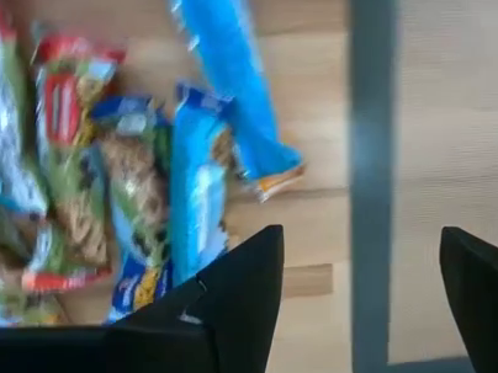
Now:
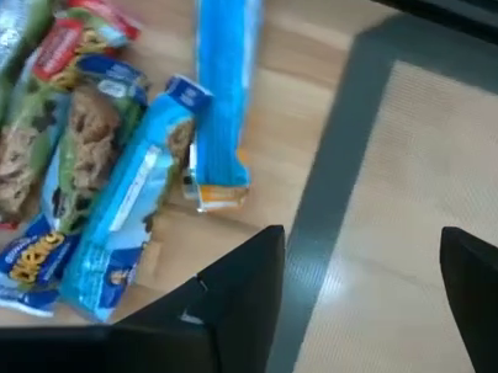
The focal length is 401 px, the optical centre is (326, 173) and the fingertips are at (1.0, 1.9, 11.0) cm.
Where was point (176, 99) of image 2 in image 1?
[198, 110]
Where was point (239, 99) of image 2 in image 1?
[261, 86]
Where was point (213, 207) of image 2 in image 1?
[274, 191]
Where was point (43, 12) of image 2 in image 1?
[18, 70]
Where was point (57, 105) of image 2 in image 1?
[89, 159]
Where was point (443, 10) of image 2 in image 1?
out of view
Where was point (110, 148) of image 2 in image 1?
[159, 178]
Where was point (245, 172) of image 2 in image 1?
[296, 154]
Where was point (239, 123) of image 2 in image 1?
[270, 109]
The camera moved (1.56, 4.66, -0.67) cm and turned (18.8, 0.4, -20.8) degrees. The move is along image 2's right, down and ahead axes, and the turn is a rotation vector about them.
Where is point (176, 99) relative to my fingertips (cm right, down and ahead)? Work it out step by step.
In image 1: (198, 110)
Lens distortion: small
Corrected for the turn = (198, 110) rotated by (-18.8, -0.4, 20.8) degrees = (204, 198)
Disparity in y = 198 - 99 = 99 px
Pixels from centre = 198 - 173 = 25 px
Depth = (focal length · move down - pixels from centre · move ahead) / disparity = (401 · 4.66 - 25 · (-0.67)) / 99 = (1868.66 - (-16.75)) / 99 = 1885.41 / 99 = 19.0 cm
Right of the camera = (x - centre x) · depth / focal length = (176 - 326) · 19.0 / 401 = -7.1 cm
Down from the camera = (y - centre y) · depth / focal length = (99 - 173) · 19.0 / 401 = -3.5 cm
Offset = (right, down, depth) - fingertips = (-7.1, -3.5, 19.0) - (1.0, 1.9, 11.0) = (-8.1, -5.4, 8.0) cm
Between the fingers? no
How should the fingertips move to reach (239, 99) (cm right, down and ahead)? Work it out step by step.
In image 1: (261, 86)
Lens distortion: small
Corrected for the turn = (261, 86) rotated by (-18.8, -0.4, 20.8) degrees = (271, 199)
Disparity in y = 199 - 99 = 100 px
Pixels from centre = 199 - 173 = 26 px
Depth = (focal length · move down - pixels from centre · move ahead) / disparity = (401 · 4.66 - 26 · (-0.67)) / 100 = (1868.66 - (-17.42)) / 100 = 1886.08 / 100 = 18.9 cm
Right of the camera = (x - centre x) · depth / focal length = (239 - 326) · 18.9 / 401 = -4.1 cm
Down from the camera = (y - centre y) · depth / focal length = (99 - 173) · 18.9 / 401 = -3.5 cm
Offset = (right, down, depth) - fingertips = (-4.1, -3.5, 18.9) - (1.0, 1.9, 11.0) = (-5.1, -5.4, 7.9) cm
Between the fingers? no
